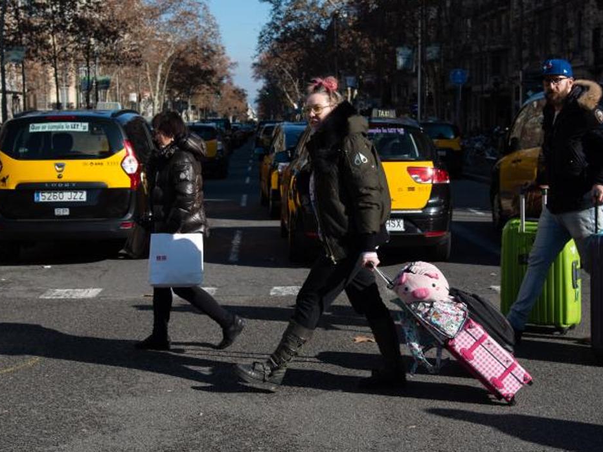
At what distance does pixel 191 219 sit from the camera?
6896 mm

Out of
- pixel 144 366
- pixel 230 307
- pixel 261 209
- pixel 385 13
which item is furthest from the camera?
pixel 385 13

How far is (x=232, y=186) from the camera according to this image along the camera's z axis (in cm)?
2646

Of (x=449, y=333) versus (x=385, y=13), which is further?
(x=385, y=13)

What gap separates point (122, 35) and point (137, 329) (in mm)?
50858

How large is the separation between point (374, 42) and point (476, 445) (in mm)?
55831

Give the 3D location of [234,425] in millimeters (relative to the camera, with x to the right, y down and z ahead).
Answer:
(-340, 1004, 5258)

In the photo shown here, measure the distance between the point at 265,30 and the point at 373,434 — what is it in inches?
2737

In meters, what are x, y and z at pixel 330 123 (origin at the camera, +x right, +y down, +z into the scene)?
(0.16, -0.55, 5.61)

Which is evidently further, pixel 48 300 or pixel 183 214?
pixel 48 300

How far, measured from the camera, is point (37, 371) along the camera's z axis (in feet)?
21.2

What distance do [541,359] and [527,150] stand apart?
19.6 ft

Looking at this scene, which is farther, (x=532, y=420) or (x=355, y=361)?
(x=355, y=361)

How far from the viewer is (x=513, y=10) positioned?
200 ft

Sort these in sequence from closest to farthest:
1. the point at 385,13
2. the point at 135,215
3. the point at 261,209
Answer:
1. the point at 135,215
2. the point at 261,209
3. the point at 385,13

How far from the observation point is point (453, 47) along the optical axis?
49.3 meters

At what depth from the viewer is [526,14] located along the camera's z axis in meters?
55.7

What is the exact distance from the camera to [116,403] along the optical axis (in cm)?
568

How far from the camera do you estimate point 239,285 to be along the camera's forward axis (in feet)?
32.9

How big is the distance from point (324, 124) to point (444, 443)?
1.80m

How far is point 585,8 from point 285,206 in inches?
1659

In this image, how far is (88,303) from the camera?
9045 millimetres

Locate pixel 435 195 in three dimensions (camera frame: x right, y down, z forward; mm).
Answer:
(1407, -316, 11005)
